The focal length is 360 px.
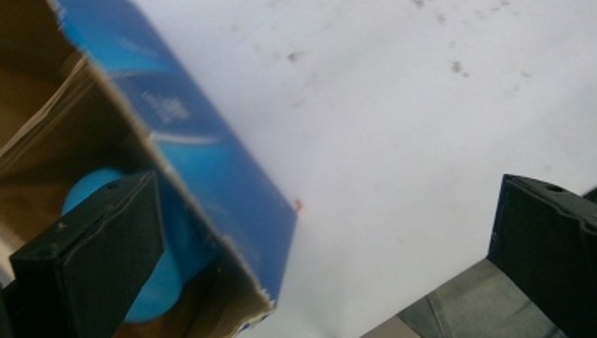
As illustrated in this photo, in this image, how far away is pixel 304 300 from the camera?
1.175ft

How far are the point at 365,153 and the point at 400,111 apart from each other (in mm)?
48

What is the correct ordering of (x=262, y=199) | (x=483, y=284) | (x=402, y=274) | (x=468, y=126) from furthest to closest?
(x=483, y=284), (x=402, y=274), (x=468, y=126), (x=262, y=199)

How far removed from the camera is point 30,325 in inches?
2.35

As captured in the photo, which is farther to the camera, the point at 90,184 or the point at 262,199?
the point at 262,199

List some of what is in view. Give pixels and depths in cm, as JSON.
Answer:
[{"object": "blue ball", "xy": [160, 289], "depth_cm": 18.9}]

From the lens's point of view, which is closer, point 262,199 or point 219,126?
point 262,199

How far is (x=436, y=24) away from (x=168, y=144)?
251 millimetres

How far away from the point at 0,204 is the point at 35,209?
0.02m

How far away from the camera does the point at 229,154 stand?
0.909 feet

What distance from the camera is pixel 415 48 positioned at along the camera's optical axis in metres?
0.31

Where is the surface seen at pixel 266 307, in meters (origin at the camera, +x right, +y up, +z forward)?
(-0.017, -0.070, 0.184)

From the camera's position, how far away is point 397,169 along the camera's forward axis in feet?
1.09

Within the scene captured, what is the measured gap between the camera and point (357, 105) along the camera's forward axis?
1.062 feet

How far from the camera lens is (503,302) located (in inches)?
18.21

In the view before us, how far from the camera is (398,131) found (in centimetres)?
32.6

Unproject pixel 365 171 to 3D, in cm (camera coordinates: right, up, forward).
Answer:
(6.2, -0.2, 33.4)

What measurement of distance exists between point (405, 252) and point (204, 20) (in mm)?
283
